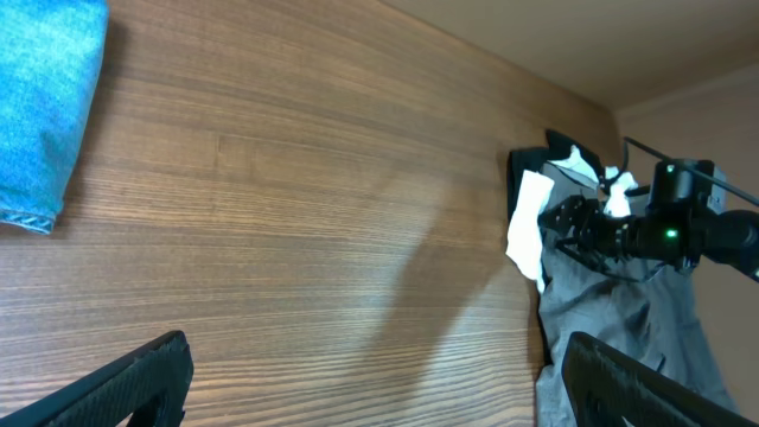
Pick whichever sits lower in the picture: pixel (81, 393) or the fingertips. pixel (81, 393)
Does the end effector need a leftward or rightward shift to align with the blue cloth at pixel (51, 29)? left
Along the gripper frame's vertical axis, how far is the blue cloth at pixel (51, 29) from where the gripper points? up by 71 millimeters
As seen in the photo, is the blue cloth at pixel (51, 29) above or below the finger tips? above
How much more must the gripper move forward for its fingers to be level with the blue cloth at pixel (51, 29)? 264 millimeters
